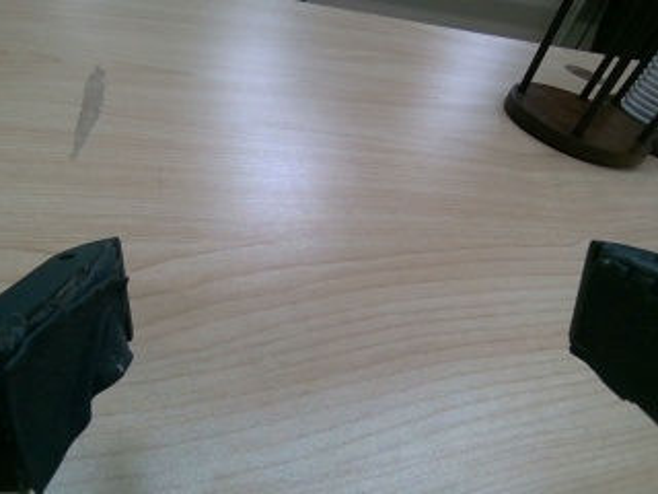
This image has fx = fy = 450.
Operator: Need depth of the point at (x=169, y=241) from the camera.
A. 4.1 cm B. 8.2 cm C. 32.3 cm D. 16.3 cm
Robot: D
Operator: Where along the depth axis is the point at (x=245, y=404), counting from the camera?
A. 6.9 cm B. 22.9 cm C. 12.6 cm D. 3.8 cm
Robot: C
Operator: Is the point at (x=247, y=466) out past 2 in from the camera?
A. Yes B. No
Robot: A
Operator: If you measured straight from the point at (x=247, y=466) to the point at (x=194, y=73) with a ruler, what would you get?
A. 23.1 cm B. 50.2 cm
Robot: A
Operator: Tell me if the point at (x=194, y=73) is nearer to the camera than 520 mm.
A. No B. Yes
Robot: B
